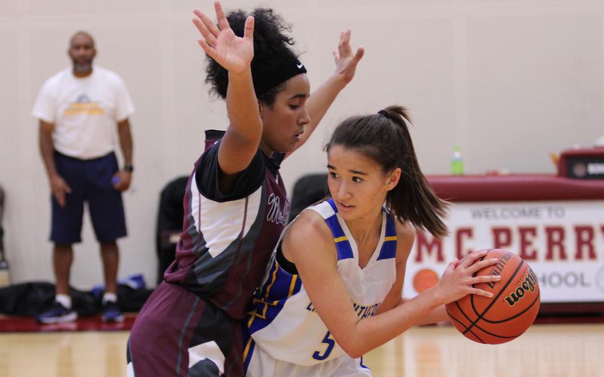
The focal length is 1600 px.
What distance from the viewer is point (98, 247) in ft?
47.5

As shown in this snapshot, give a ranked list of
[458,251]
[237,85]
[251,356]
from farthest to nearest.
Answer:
[458,251] > [251,356] > [237,85]

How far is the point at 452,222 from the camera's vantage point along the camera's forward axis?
11297 mm

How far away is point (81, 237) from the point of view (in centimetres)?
1417

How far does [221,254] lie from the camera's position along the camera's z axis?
4687mm

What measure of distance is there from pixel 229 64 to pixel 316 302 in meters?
0.90

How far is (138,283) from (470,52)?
355 cm

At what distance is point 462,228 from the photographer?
11.3 meters

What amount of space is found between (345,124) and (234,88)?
761 mm

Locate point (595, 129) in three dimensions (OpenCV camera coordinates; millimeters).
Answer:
(2575, -515, 14023)

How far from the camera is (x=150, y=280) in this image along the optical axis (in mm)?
14344

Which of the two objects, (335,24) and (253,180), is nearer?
(253,180)

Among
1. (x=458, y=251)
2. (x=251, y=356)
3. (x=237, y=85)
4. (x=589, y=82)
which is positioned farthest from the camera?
(x=589, y=82)

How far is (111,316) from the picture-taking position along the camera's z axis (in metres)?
12.0

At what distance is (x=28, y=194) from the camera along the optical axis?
47.3 ft

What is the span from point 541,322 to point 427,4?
12.7ft

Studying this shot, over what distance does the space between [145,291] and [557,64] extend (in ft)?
13.5

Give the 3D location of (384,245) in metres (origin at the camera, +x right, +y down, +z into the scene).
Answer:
(0.26, 0.18, 5.11)

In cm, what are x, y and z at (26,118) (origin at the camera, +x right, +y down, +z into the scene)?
(-248, -63, 1445)

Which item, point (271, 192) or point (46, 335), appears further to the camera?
point (46, 335)

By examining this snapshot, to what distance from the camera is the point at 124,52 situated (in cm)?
1439

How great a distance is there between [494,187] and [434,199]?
20.1 ft

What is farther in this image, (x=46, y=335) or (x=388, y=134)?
(x=46, y=335)
